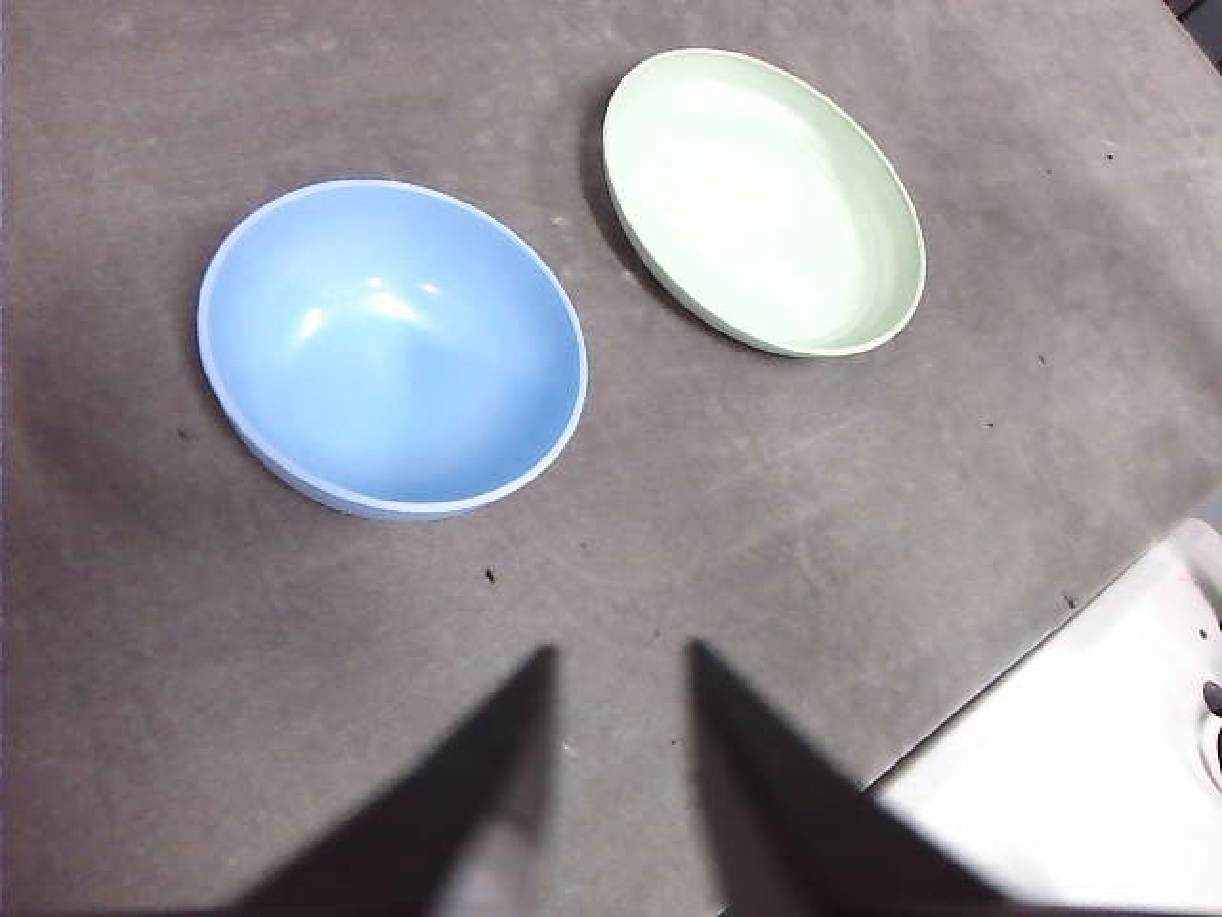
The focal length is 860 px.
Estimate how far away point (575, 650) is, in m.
0.346
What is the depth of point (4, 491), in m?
0.288
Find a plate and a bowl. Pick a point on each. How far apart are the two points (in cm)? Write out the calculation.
Plate: at (762, 201), depth ≈ 49.4 cm
Bowl: at (392, 348), depth ≈ 35.4 cm
Gap across the image ≈ 20.1 cm
Depth gap = 49.4 − 35.4 = 14.0 cm
Total distance = √(gap across the image² + depth gap²) = √(20.1² + 14.0²) = 24.5 cm
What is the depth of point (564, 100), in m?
0.470
